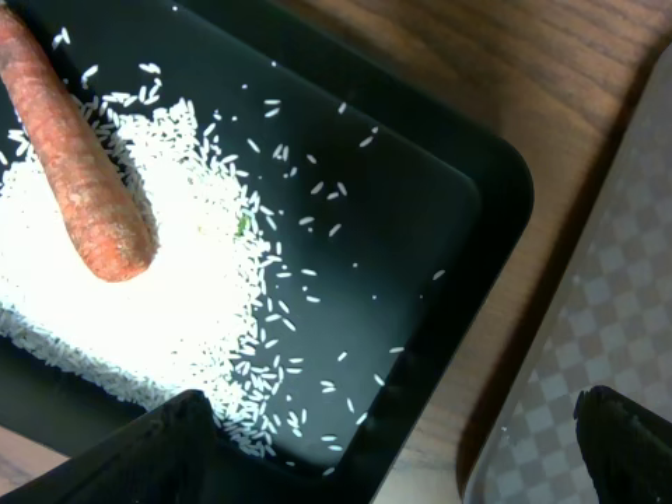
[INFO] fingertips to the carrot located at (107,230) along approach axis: 9 centimeters.
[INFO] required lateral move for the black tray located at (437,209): Right.
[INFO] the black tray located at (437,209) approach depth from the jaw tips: 14 centimeters.
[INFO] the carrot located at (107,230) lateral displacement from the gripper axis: 11 centimeters left.
